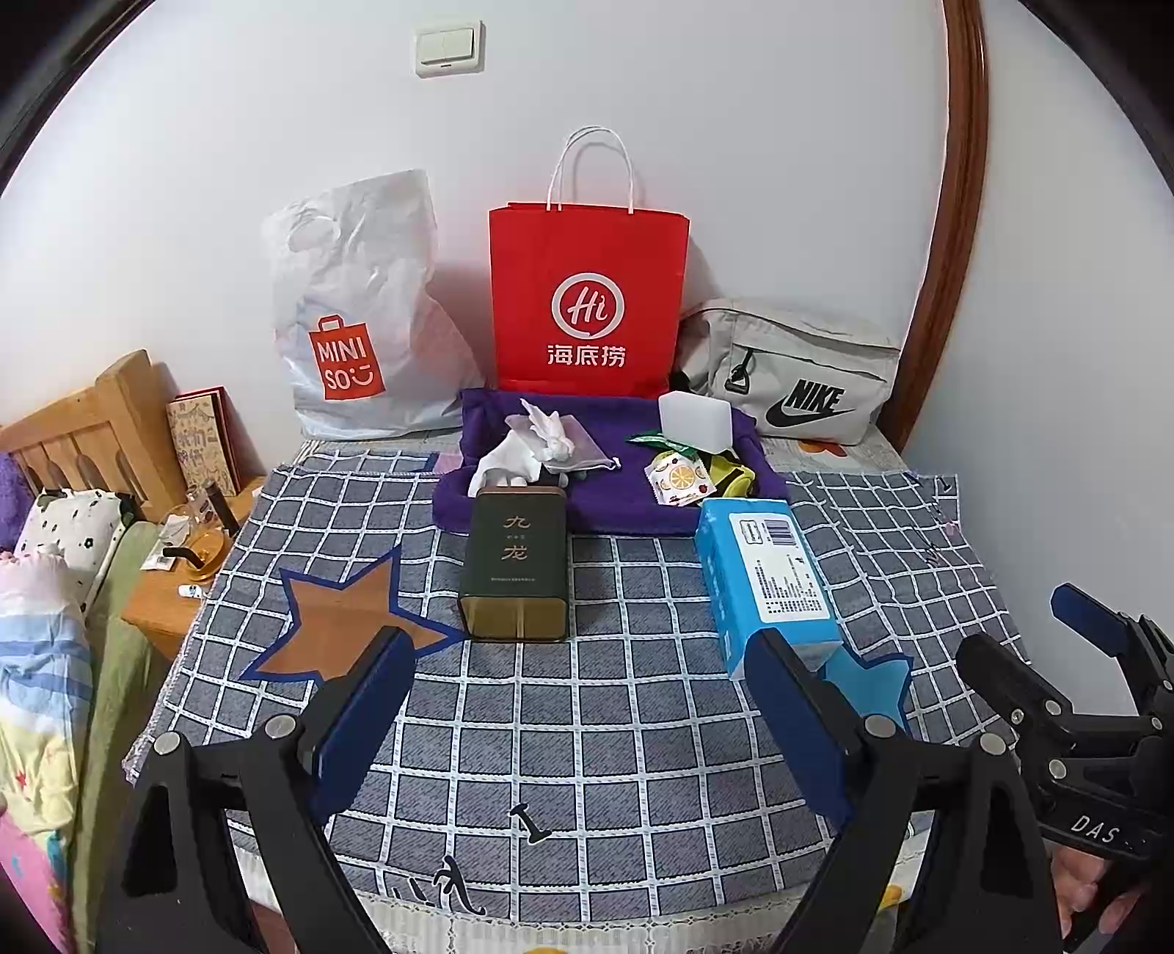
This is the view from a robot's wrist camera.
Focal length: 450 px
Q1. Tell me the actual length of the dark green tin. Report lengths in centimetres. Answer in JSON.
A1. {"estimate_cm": 13.0}

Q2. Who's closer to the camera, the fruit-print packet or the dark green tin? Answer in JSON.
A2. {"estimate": "dark green tin"}

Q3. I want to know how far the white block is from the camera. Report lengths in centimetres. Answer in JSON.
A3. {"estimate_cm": 44.8}

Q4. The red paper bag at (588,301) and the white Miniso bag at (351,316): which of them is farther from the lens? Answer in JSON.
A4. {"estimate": "red paper bag"}

